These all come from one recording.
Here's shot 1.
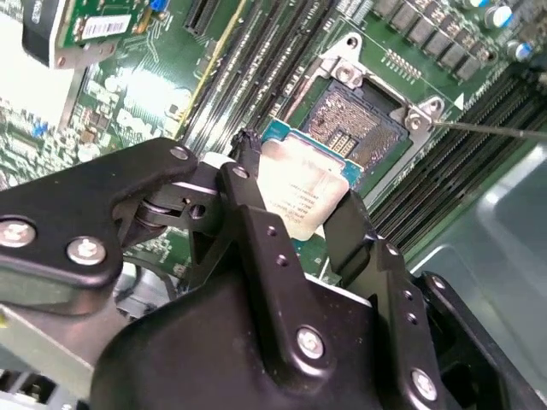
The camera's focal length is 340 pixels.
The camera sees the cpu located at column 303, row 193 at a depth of 0.152 meters.
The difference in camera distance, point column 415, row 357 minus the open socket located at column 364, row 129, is -0.111 meters.
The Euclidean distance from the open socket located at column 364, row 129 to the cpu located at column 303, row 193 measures 0.060 meters.
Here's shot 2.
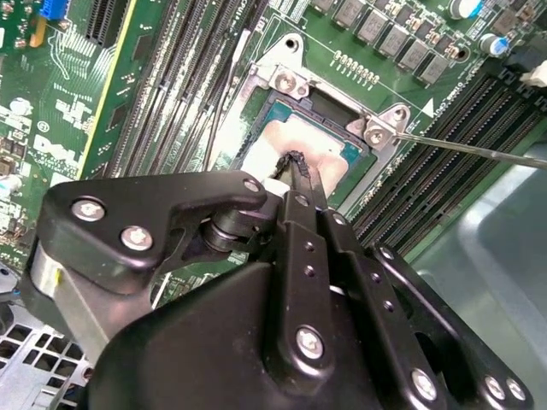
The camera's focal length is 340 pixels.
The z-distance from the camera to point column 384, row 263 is 0.115 meters.
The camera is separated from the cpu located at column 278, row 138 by 0.152 meters.
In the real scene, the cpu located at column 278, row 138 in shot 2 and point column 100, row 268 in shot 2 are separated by 0.101 meters, point to point.
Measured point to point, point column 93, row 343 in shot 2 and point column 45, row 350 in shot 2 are 0.230 meters apart.
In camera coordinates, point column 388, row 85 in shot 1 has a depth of 0.173 meters.
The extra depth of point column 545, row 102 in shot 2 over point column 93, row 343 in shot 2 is 0.070 meters.
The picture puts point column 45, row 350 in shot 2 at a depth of 0.238 meters.
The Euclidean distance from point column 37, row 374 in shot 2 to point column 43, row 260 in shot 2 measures 0.216 meters.
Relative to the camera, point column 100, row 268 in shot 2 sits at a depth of 0.067 meters.
